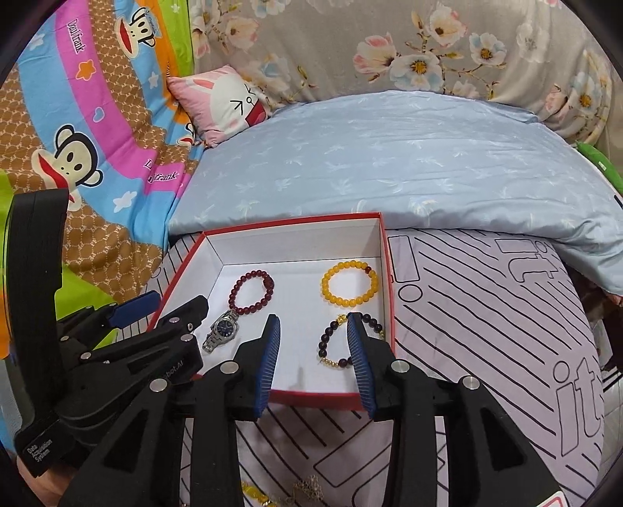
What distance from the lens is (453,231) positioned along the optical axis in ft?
0.946

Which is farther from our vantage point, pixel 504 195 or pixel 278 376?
pixel 504 195

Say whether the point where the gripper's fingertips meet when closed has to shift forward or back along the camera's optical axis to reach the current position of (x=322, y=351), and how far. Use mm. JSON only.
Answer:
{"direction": "forward", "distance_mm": 87}

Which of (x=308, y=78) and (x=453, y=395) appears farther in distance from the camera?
(x=308, y=78)

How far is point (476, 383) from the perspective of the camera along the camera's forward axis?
0.061 meters

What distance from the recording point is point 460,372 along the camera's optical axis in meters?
0.170

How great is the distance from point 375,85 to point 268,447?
3.688 ft

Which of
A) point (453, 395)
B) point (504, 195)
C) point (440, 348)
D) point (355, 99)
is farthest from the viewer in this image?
point (355, 99)

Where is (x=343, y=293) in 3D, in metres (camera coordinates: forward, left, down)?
(0.262, -0.033, 0.034)

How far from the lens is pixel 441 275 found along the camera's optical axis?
247mm

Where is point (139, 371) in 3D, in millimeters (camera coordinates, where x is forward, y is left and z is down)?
(77, 76, 48)

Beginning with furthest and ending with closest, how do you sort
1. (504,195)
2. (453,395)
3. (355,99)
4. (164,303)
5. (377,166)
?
(355,99) > (377,166) > (504,195) > (164,303) > (453,395)

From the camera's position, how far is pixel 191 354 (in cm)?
10.5

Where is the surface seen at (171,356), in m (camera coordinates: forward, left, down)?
(0.092, 0.065, 0.043)

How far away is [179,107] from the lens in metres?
0.686

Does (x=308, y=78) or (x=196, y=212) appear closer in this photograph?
(x=196, y=212)

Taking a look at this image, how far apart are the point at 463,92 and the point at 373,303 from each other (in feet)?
3.383

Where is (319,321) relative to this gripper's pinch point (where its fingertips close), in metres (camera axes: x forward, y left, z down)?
(0.115, -0.006, 0.024)

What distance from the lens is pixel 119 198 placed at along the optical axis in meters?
0.402

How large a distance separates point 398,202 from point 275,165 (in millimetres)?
284

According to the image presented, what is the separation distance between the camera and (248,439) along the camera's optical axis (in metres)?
0.169

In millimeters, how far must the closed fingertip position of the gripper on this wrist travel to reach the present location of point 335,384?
98

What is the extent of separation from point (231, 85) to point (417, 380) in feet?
3.444

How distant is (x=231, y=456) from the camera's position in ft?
0.144

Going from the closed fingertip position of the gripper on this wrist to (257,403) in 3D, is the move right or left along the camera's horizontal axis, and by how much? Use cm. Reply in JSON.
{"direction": "left", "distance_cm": 1.9}

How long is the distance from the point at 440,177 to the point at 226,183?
1.338 feet

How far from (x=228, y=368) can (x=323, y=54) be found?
1.065 meters
